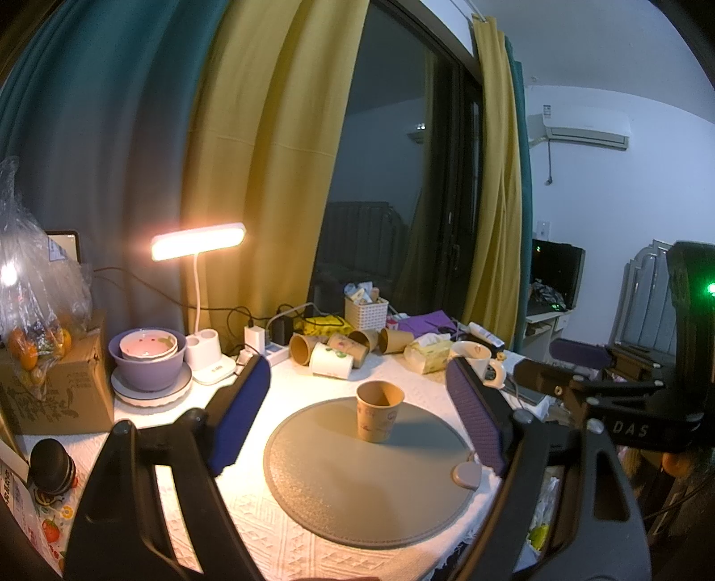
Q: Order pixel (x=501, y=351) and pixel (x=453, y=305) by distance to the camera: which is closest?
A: pixel (x=501, y=351)
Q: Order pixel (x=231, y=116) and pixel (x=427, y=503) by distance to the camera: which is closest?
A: pixel (x=427, y=503)
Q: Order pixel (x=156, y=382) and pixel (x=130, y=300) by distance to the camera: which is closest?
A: pixel (x=156, y=382)
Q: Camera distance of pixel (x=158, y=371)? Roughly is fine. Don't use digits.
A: fourteen inches
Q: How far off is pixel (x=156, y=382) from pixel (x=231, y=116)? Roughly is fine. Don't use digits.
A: twenty-one inches
